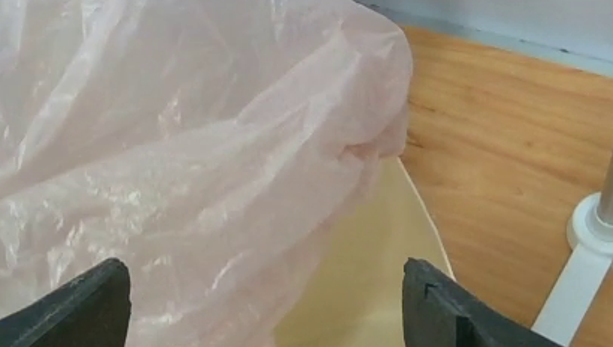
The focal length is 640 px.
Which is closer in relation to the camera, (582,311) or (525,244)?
(582,311)

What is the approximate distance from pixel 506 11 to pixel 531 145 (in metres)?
0.153

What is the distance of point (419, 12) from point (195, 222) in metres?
0.573

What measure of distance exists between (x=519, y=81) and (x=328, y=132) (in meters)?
0.455

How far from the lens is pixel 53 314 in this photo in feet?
0.342

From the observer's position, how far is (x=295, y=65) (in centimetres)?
26.3

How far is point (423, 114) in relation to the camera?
66.6 centimetres

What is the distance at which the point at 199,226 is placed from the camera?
0.238 metres

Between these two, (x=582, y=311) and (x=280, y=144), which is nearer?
(x=280, y=144)

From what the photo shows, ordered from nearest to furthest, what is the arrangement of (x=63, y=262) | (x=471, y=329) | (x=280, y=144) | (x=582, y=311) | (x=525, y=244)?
(x=471, y=329)
(x=63, y=262)
(x=280, y=144)
(x=582, y=311)
(x=525, y=244)

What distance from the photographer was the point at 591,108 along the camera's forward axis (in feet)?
2.007

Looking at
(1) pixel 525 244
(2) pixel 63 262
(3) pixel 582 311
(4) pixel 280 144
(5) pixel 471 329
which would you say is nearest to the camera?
(5) pixel 471 329

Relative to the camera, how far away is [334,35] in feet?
0.876

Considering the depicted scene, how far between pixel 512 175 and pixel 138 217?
17.54 inches

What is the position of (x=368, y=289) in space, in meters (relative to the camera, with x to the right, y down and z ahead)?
(0.055, 0.103, 0.573)

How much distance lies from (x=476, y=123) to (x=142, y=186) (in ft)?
1.544

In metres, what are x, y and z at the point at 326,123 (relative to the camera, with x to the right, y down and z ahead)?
(0.008, -0.019, 0.251)

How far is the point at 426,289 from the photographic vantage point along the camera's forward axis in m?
0.122

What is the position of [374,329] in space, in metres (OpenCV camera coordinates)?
(0.059, 0.137, 0.561)

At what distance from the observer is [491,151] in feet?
2.031

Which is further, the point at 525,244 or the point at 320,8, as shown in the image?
the point at 525,244

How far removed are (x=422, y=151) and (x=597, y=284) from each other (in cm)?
20.8

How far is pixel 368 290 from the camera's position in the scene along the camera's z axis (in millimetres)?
573
